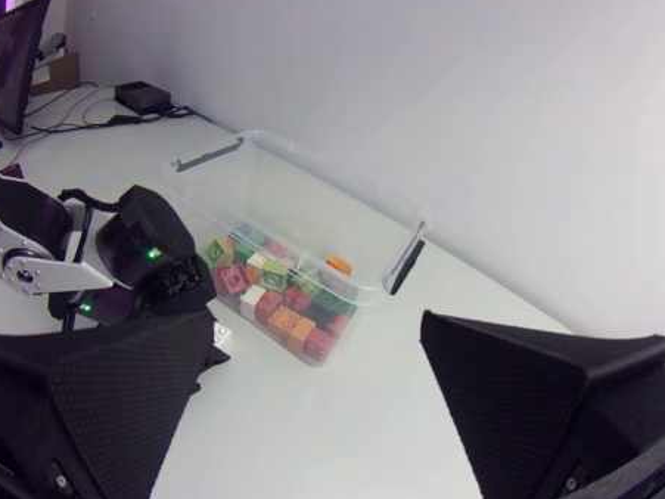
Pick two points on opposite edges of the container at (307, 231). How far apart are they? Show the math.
Actual size: about 22.9 cm
Edges: (224, 302), (328, 161)
Size in the image = sqrt((328 - 224)^2 + (302 - 161)^2) = 175 px
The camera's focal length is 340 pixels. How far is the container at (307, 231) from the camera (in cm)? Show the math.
Distance = focal length * actual size / size in the image = 340 * 22.9 / 175 = 44.5 cm
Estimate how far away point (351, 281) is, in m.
0.262
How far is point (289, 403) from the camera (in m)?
0.342
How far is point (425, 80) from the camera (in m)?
0.540
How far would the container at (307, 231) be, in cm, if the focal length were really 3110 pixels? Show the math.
Distance = focal length * actual size / size in the image = 3110 * 22.9 / 175 = 407.0 cm
